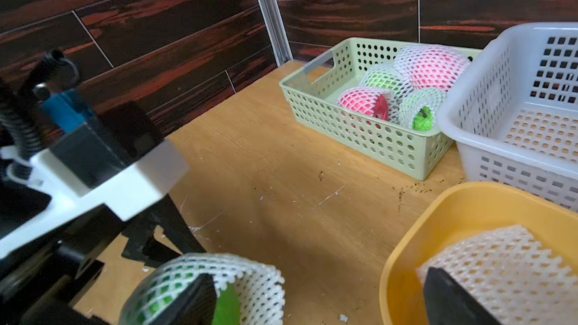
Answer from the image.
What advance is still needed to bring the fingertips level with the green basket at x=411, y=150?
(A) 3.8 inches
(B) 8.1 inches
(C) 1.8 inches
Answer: (B)
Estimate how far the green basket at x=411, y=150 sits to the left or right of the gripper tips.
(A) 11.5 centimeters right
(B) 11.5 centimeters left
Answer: (A)
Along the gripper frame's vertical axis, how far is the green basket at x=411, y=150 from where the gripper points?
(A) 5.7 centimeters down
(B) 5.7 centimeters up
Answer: (A)
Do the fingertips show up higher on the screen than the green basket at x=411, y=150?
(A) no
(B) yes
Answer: (A)
